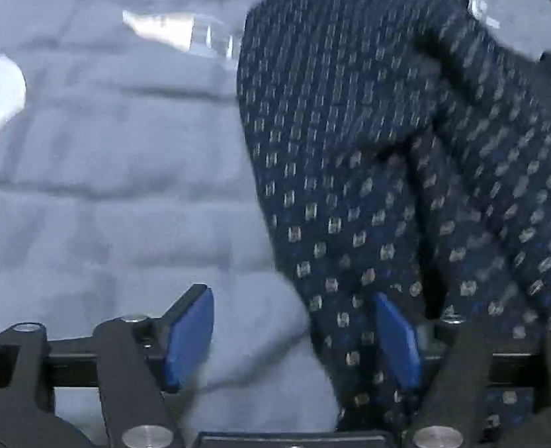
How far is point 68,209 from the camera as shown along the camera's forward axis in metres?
0.18

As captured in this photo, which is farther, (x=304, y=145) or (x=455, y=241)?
(x=304, y=145)

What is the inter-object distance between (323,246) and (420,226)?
4.5 cm

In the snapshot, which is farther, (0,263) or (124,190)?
(124,190)

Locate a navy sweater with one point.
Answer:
(479, 163)

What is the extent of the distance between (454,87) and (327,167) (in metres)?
0.10

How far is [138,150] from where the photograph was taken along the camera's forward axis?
216 millimetres

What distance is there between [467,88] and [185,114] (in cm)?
15.4

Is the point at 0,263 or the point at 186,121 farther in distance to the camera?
the point at 186,121

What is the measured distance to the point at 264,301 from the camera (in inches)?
7.29

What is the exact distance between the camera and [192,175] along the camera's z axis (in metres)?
0.22

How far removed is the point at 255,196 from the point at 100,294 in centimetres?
8.4

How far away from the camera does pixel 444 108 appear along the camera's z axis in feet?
0.83

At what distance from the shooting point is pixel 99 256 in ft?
0.58

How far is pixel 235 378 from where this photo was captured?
162 millimetres

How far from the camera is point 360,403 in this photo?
0.16 m

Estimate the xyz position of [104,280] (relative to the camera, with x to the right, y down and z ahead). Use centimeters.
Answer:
(-6.1, 2.1, 17.1)

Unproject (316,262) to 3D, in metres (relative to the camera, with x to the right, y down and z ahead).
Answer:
(0.016, 0.015, 0.195)
